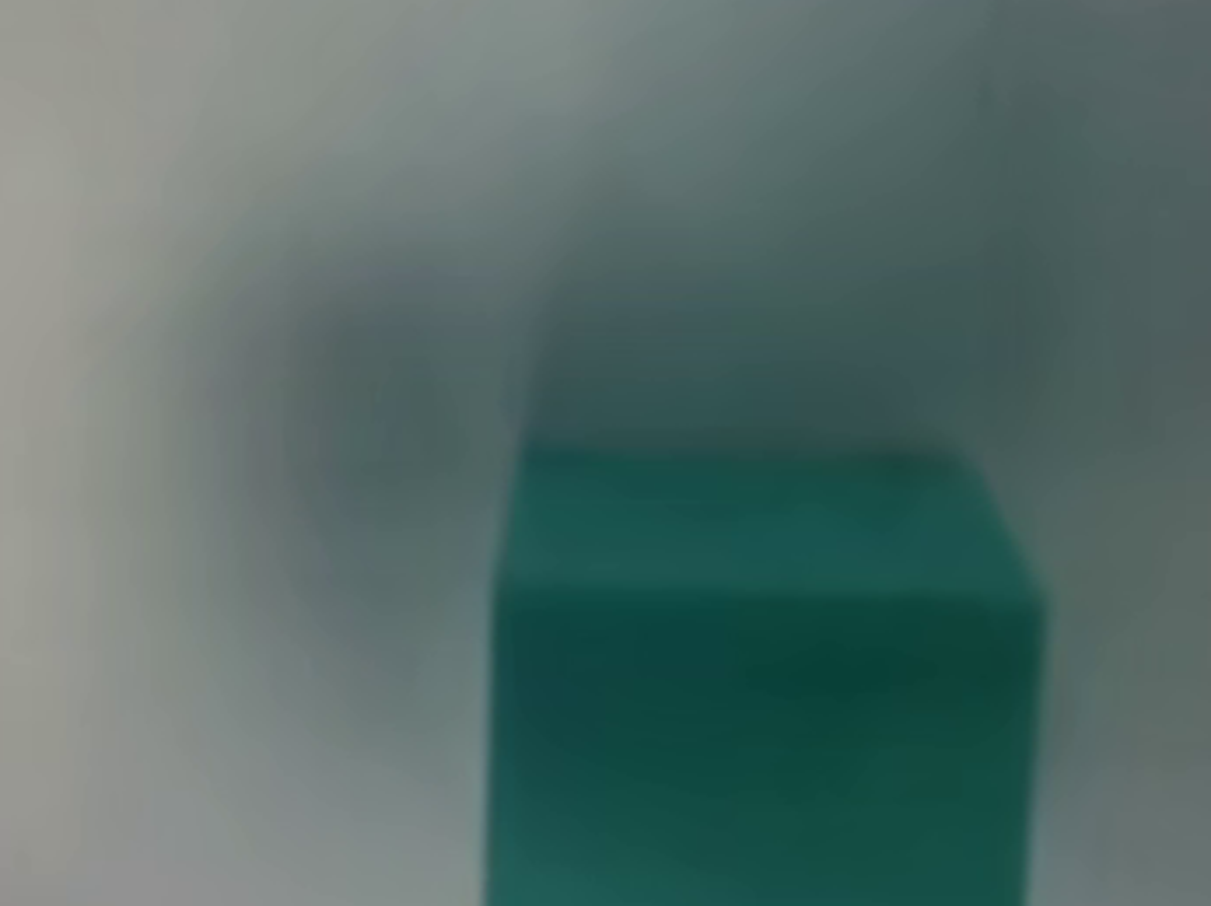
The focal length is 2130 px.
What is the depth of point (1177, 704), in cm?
17.6
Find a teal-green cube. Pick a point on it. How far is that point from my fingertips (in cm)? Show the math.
Where the fingertips would meet: at (790, 904), depth ≈ 12.0 cm
Teal-green cube: at (764, 676), depth ≈ 14.6 cm
Ahead = object depth − fingertip depth = 14.6 − 12.0 = 2.6 cm
Right of the fingertips ≈ -0.1 cm
Down from the fingertips ≈ -0.9 cm
Total distance = √(ahead² + right² + down²) = √(2.6² + (-0.1)² + (-0.9)²) = 2.8 cm
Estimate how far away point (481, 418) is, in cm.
16.9
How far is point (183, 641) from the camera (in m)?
0.169
